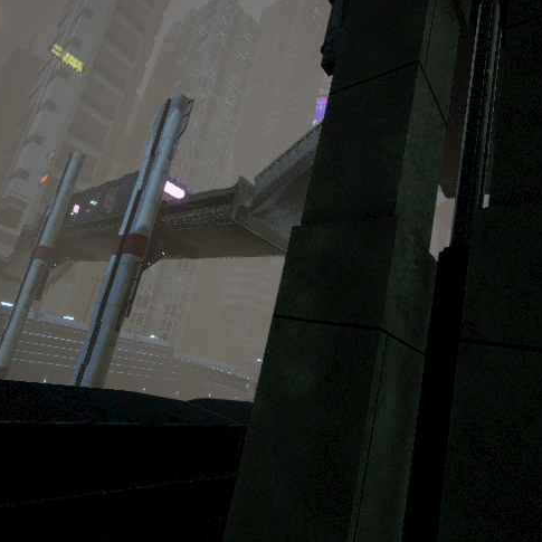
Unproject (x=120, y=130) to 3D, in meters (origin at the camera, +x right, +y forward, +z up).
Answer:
(-27.03, 64.99, 25.14)

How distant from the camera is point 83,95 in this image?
5767cm

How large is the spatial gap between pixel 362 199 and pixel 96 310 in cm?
1801

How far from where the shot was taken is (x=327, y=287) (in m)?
2.17

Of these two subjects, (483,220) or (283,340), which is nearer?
(483,220)

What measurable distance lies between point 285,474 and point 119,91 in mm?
72999

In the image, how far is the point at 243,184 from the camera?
15.0 m

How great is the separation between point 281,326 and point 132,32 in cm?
7854

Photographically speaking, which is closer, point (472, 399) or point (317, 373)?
point (472, 399)

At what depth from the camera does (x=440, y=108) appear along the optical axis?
8.90ft

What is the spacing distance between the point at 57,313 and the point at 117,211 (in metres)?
43.4

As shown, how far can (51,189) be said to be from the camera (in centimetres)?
5441

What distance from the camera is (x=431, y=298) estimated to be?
2.48 m

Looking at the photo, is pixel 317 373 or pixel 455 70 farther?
pixel 455 70

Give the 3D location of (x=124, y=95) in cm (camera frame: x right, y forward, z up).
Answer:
(-2640, 6567, 3156)

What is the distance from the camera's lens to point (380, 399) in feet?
6.18

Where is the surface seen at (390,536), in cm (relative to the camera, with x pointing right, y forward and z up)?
(69, 201, -154)

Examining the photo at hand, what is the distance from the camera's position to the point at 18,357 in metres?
36.7

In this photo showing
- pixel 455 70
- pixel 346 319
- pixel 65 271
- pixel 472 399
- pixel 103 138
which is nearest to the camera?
pixel 472 399

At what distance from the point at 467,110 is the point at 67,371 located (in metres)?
46.6

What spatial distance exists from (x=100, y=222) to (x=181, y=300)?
47.5 metres

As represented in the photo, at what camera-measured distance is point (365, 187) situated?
230 cm

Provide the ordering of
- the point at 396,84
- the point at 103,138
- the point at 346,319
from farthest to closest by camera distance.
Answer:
the point at 103,138 → the point at 396,84 → the point at 346,319
